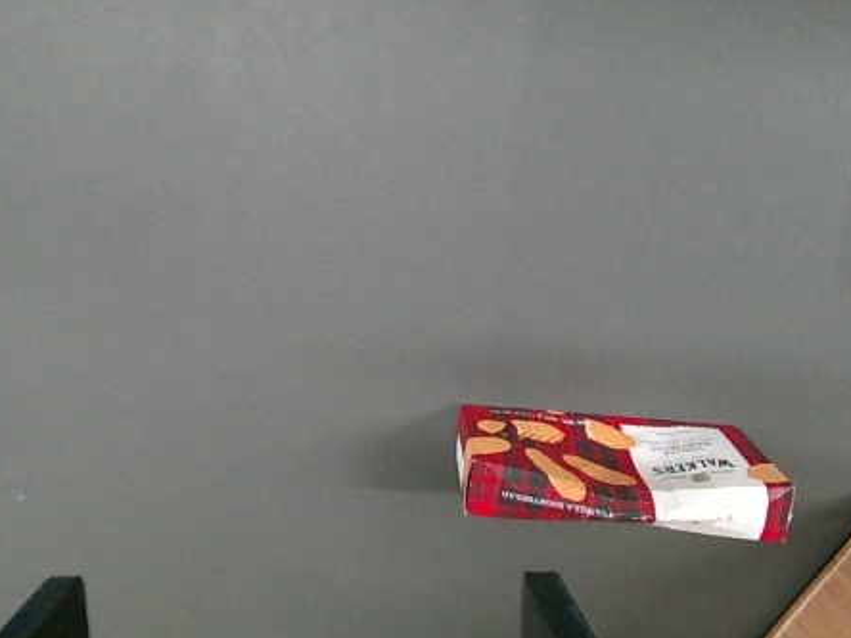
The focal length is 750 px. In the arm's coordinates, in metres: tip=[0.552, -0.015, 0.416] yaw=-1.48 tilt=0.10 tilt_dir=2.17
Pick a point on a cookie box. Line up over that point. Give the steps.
Cookie box: at (618, 472)
Where the gripper would land: (384, 296)
Gap right in the image ≈ 0.163 m
Gap up in the image ≈ -0.112 m
Image right, in the arm's axes = (cos(yaw), sin(yaw)) = (cos(-1.48), sin(-1.48)) = (0.091, -0.996)
Image up, in the arm's axes = (-sin(yaw), cos(yaw)) = (0.996, 0.091)
Move = gap right × image right + gap up × image up = 0.163 × (0.091, -0.996) + (-0.112) × (0.996, 0.091) = (-0.097, -0.173) m
Target = tip + move = (0.552, -0.015) + (-0.097, -0.173) = (0.455, -0.188) m
Distance to move = √((-0.097)² + (-0.173)²) = 0.198 m
Lined up to begin with (within 0.02 m)? 0.198 ≥ 0.02, so no
